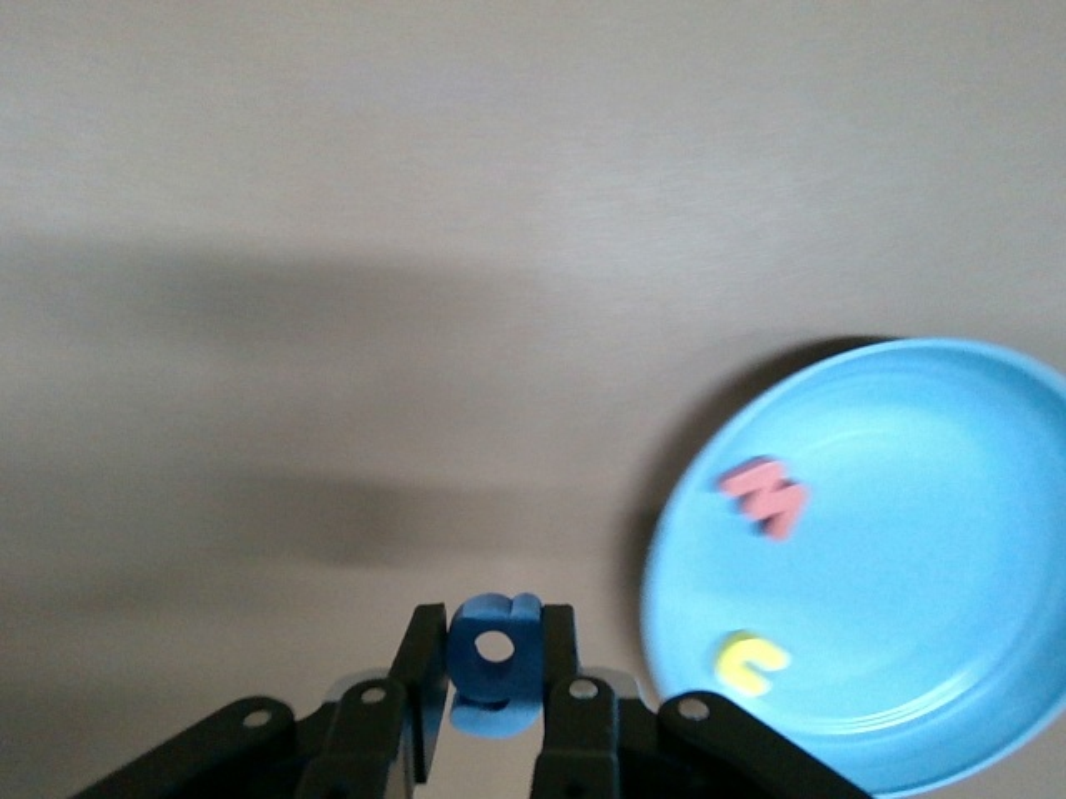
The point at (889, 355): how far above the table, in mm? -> Approximately 20 mm
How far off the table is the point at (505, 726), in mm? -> Approximately 118 mm
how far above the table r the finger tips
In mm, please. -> Approximately 93 mm
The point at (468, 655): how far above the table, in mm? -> Approximately 113 mm
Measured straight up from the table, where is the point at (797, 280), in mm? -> Approximately 0 mm
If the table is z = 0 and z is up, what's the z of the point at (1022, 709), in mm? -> Approximately 21 mm
